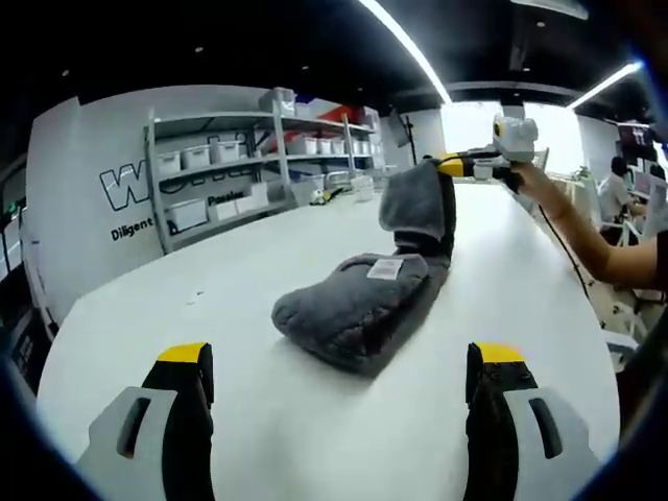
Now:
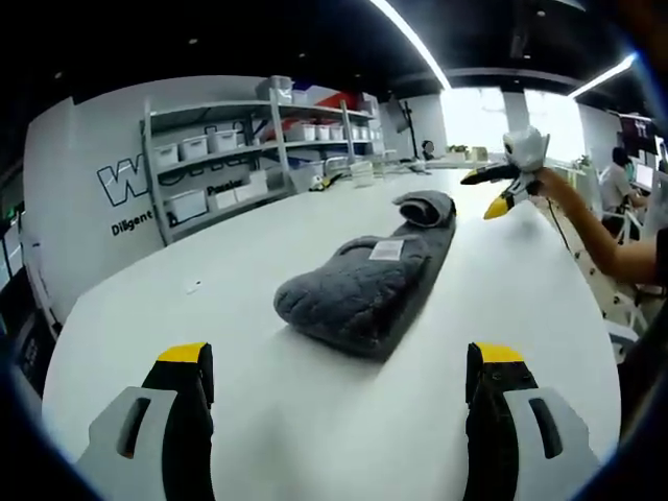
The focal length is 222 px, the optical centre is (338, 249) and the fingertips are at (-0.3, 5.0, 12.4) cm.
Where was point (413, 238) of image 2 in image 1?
[413, 257]
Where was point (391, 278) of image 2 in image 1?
[385, 297]
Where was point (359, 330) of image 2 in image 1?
[348, 346]
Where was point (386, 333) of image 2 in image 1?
[376, 350]
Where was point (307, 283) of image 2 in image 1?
[303, 298]
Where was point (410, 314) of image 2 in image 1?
[405, 332]
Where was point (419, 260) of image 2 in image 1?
[416, 280]
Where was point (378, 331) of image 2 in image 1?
[366, 348]
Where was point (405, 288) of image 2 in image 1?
[398, 308]
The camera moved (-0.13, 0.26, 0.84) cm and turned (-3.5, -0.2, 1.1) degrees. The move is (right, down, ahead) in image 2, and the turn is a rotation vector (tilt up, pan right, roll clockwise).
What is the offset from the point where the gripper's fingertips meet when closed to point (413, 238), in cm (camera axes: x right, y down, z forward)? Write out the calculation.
In image 1: (413, 257)
Lens distortion: small
Corrected for the turn = (413, 257) rotated by (3.5, 0.2, -1.1) degrees = (414, 242)
Disparity in y = 242 − 238 = 4 px, too small to triangulate
Depth ≈ 24.9 cm
Right of the camera ≈ 8.8 cm
Down from the camera ≈ -1.4 cm
Offset = (right, down, depth) − fingertips = (8.8, -1.4, 24.9) − (-0.3, 5.0, 12.4) = (9.1, -6.4, 12.5) cm
Would the fingertips close on that exact spot? no
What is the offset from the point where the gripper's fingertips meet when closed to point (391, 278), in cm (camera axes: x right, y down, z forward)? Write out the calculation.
In image 1: (385, 297)
Lens distortion: small
Corrected for the turn = (385, 297) rotated by (3.5, 0.2, -1.1) degrees = (386, 282)
Disparity in x = 386 − 391 = -5 px, too small to triangulate
Depth ≈ 18.0 cm
Right of the camera ≈ 4.5 cm
Down from the camera ≈ 2.3 cm
Offset = (right, down, depth) − fingertips = (4.5, 2.3, 18.0) − (-0.3, 5.0, 12.4) = (4.8, -2.7, 5.6) cm
Would the fingertips close on that exact spot? no
